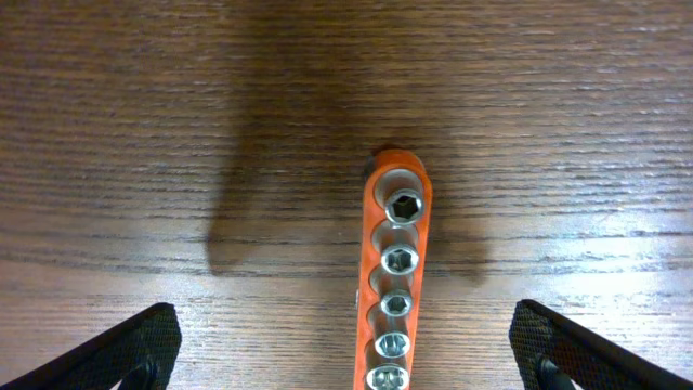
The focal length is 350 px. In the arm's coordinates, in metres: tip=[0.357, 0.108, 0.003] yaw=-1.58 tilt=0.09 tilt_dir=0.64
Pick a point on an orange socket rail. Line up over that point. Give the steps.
Orange socket rail: at (397, 194)
Going straight down, the gripper lands at: (346, 290)
Error right in the picture ≈ 0.012 m
Error up in the picture ≈ 0.040 m
Picture right, in the arm's axes = (cos(yaw), sin(yaw)) = (cos(-1.58), sin(-1.58)) = (-0.009, -1.000)
Picture up, in the arm's axes = (-sin(yaw), cos(yaw)) = (1.000, -0.009)
Move = error right * picture right + error up * picture up = 0.012 * (-0.009, -1.000) + 0.040 * (1.000, -0.009) = (0.040, -0.012) m
Target = tip + move = (0.357, 0.108) + (0.040, -0.012) = (0.397, 0.096) m
Length of the move = sqrt(0.040^2 + (-0.012)^2) = 0.042 m
Lined up to begin with (within 0.02 m)? 0.042 >= 0.02, so no
